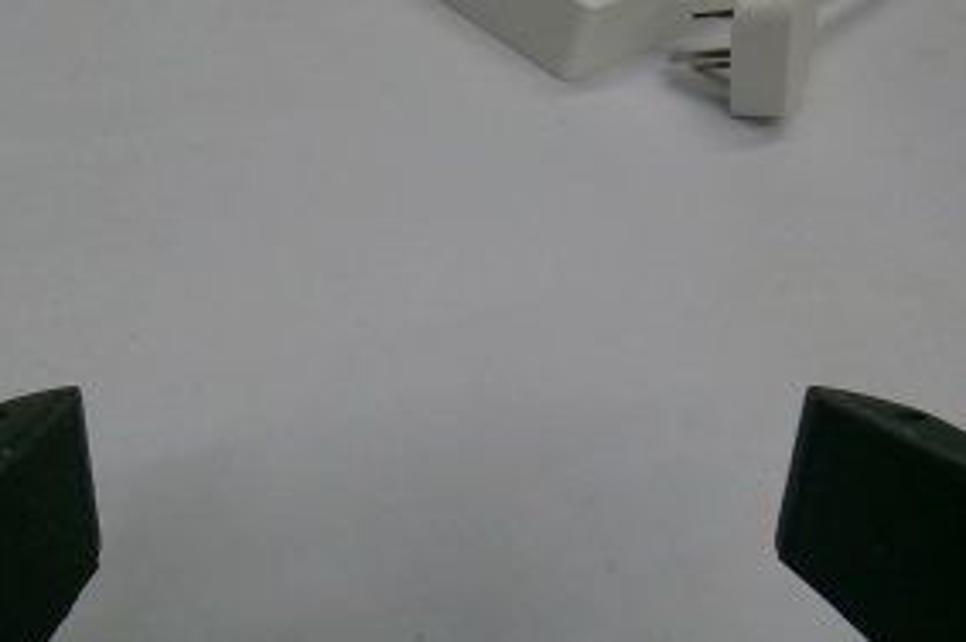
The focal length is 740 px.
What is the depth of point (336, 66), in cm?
22.2
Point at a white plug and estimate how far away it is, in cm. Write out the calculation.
Location: (762, 59)
Endpoints: (674, 59), (807, 59)
Apparent span = 807 - 674 = 133 px
Real span ≈ 3.8 cm
Distance = focal length × real span / apparent span = 740 × 3.8 / 133 = 21.1 cm
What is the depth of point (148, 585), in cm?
12.7
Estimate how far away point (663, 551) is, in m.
0.141
